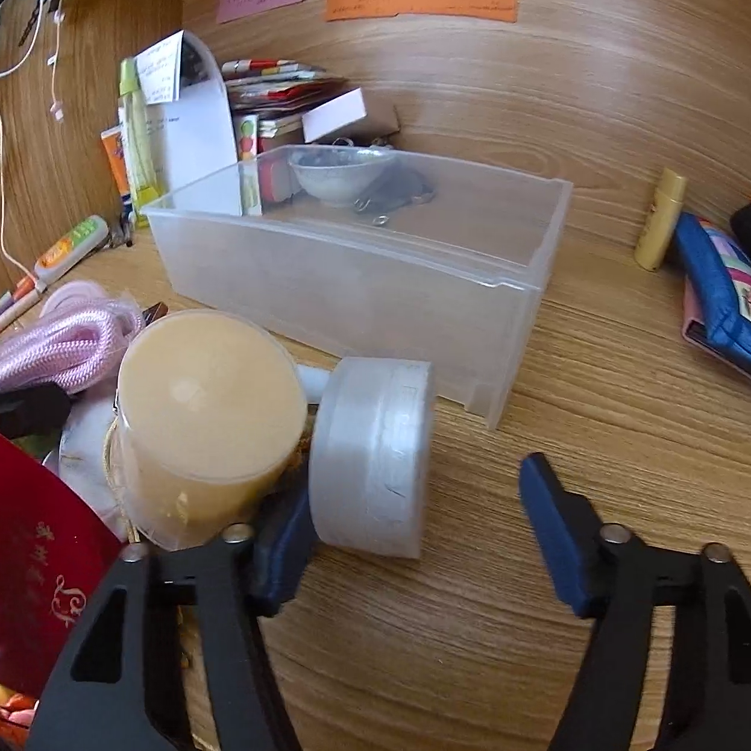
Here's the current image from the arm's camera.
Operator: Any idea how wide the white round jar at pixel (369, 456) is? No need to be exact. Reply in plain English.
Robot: Roughly 0.03 meters.
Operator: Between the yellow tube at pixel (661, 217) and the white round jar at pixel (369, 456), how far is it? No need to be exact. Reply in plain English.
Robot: 0.33 meters or so.
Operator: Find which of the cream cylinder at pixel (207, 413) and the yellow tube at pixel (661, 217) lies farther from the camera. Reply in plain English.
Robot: It's the yellow tube.
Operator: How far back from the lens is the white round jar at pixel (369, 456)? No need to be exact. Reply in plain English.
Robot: It's about 0.09 meters away.
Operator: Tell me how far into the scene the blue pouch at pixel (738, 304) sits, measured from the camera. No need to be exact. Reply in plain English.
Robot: Estimated at 0.17 meters.
